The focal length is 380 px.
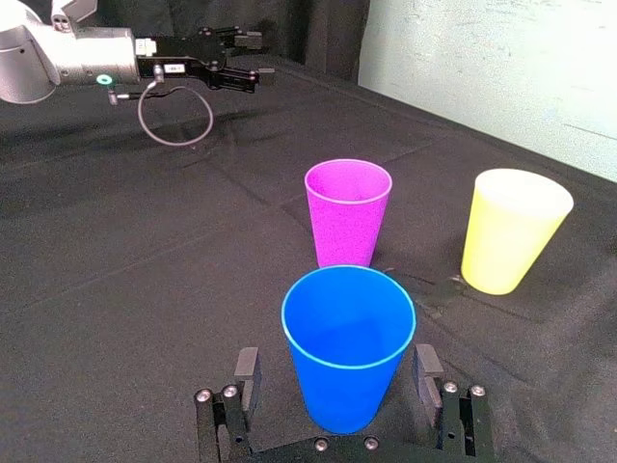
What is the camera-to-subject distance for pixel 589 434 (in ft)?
0.704

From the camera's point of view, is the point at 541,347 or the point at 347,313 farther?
the point at 541,347

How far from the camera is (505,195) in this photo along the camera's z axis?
11.19 inches

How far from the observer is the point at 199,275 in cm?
31.9

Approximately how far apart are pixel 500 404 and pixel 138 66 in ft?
1.492

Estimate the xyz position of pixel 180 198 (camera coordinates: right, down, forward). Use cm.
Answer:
(-14.3, -4.3, 41.3)

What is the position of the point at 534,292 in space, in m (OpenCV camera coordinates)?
(0.177, 0.044, 0.299)

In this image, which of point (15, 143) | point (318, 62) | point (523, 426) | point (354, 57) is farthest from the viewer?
point (318, 62)

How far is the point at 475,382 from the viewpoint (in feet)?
0.787

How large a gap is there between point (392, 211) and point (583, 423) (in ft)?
0.757

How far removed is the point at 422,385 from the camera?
15.9cm

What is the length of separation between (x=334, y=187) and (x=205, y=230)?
137 millimetres

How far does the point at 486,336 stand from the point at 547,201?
0.348ft

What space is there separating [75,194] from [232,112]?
27.9cm

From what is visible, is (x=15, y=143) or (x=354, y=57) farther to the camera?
(x=354, y=57)

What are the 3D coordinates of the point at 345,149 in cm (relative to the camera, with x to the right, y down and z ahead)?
(4.4, -11.5, 50.0)

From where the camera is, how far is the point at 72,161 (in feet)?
1.583

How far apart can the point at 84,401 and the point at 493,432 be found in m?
0.245

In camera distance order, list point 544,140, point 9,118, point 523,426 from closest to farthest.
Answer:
1. point 523,426
2. point 9,118
3. point 544,140

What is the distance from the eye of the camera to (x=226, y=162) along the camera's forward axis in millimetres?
475

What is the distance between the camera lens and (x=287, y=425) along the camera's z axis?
220mm

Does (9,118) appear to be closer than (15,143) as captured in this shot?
No

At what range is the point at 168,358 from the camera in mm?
256
